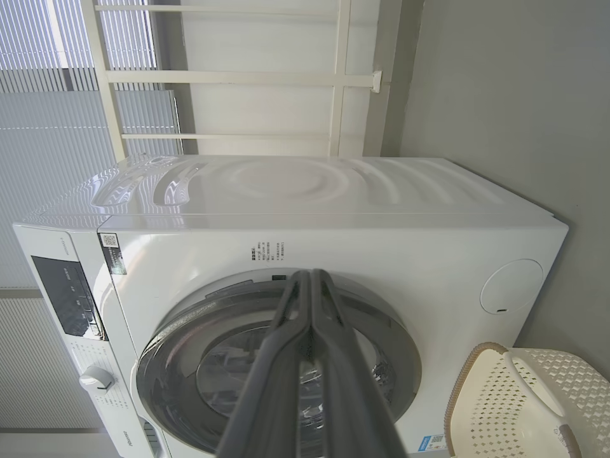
the surface at (569, 132) to the surface at (397, 261) straight line:
31.2 cm
range the surface at (362, 193) to the surface at (467, 201):
16.2 cm
farthest of the surface at (596, 23) and the surface at (220, 130):
The surface at (220, 130)
the surface at (97, 347) distance from lens:
46.7 cm
the surface at (220, 130) to the surface at (596, 23) dist:
89.3 cm
the surface at (362, 193) depth (from camera):
51.0 cm
depth at the surface at (569, 132):
43.8 cm
